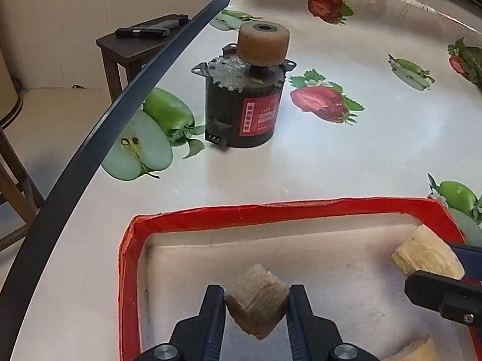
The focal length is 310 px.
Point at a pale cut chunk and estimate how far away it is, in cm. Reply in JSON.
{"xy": [256, 308], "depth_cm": 10.7}
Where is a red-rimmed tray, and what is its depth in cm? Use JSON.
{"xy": [128, 287], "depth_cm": 13.6}
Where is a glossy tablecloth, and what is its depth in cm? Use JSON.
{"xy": [394, 129], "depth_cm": 27.4}
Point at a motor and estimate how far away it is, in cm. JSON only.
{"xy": [244, 100], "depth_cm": 19.5}
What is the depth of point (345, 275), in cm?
17.9
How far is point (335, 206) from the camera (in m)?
0.175
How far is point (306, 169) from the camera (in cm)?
22.9
